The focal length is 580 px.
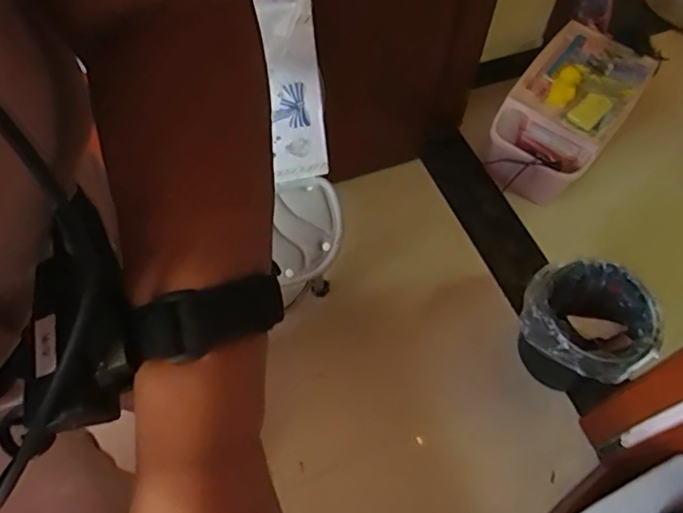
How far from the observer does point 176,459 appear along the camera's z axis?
0.231m

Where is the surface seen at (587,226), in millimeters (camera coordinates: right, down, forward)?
(837, -101, 1937)

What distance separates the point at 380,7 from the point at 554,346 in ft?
3.257

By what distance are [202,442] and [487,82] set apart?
1.565 metres

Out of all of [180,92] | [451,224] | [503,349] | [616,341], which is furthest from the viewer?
[451,224]

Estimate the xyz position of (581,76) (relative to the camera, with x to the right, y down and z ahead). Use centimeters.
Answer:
(59.4, -44.5, 140.7)

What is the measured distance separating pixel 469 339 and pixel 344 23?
0.949 metres

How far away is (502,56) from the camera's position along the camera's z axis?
1.581 meters

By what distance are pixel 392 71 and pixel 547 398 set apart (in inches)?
39.87

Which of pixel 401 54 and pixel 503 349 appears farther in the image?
pixel 401 54

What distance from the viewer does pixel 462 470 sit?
3.859 ft

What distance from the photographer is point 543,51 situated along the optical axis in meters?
1.516

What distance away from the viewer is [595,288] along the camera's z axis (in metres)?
1.166

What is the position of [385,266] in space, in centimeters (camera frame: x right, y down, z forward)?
(10.8, 2.3, 140.4)

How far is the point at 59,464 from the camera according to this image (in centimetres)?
51.6

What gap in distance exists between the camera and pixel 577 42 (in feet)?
4.791

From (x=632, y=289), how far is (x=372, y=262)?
1.885 feet

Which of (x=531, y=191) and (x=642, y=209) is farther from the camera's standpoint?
(x=642, y=209)

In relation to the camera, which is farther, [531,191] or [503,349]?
[531,191]

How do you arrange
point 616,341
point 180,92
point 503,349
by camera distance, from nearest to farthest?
1. point 180,92
2. point 616,341
3. point 503,349

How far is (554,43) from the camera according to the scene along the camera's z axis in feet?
4.917

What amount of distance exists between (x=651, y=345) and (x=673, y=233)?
3.040ft

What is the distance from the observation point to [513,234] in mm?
1413
